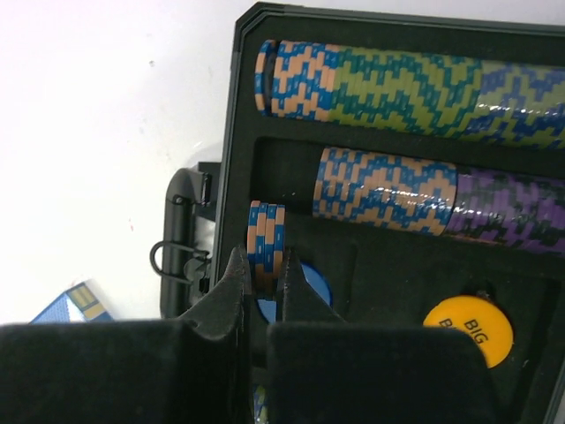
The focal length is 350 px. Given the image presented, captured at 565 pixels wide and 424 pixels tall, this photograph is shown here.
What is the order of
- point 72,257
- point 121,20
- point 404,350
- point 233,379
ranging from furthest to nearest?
1. point 72,257
2. point 121,20
3. point 233,379
4. point 404,350

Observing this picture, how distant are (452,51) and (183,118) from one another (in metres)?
0.181

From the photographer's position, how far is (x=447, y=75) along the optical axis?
160mm

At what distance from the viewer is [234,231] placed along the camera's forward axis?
0.689 ft

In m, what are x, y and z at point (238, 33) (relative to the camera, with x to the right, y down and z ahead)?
(-0.025, -0.100, 0.190)

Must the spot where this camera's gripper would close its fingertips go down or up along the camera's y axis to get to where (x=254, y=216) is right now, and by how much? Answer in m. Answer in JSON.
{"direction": "up", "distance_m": 0.018}

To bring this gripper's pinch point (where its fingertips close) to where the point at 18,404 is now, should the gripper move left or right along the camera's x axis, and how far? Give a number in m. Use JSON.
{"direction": "left", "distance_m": 0.017}

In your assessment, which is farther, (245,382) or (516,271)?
(516,271)

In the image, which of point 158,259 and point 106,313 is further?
point 106,313

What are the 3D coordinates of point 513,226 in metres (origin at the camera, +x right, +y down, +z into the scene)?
(0.109, 0.006, 0.164)

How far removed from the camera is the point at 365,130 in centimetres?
18.6

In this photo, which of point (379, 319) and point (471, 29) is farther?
point (379, 319)

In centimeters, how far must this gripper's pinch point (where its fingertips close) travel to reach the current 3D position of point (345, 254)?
7.4

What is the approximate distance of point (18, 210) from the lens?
0.298 meters

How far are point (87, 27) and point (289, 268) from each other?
0.850ft

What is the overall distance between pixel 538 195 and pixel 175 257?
8.85 inches

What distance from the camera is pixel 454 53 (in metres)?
0.171

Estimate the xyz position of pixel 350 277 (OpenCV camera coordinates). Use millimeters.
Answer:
(39, 38, 204)

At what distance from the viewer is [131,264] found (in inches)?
11.24

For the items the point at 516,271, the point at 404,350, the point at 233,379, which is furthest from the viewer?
the point at 516,271

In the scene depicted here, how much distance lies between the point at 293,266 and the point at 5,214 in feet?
1.007

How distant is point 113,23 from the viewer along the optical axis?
25.4 centimetres

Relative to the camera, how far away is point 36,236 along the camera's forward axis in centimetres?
29.9

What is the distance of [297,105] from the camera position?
18.0 cm

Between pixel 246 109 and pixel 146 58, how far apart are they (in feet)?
0.374

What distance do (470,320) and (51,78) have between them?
1.136 feet

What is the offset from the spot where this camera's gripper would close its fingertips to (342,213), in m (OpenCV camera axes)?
(0.036, -0.020, 0.034)
